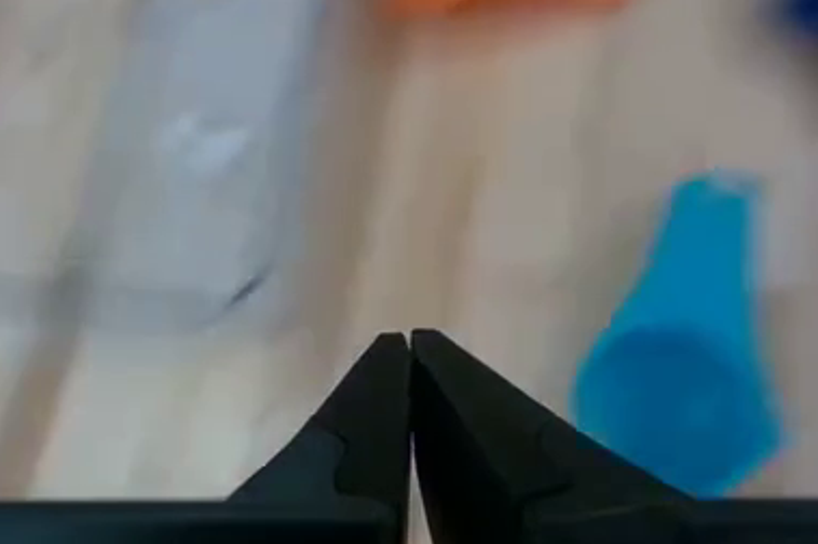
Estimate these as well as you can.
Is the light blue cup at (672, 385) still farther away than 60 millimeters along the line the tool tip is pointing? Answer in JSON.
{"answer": true}

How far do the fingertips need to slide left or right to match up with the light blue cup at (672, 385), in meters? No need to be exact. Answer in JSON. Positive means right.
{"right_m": 0.11}

